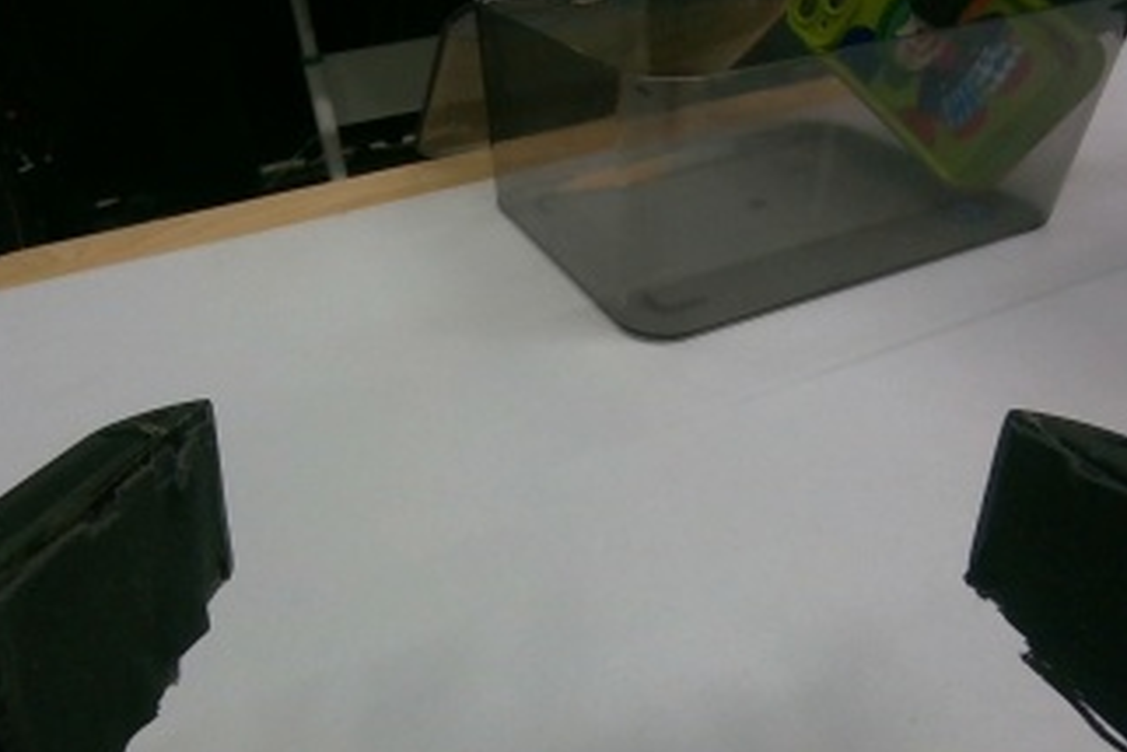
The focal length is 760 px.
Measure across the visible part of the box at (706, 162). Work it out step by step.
Actual size ≈ 25.4 cm
Endpoints: (495, 162), (1069, 162)
Apparent size = 1069 - 495 = 574 px
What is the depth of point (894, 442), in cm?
24.6
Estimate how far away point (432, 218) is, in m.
0.40
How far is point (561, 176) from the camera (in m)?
0.31
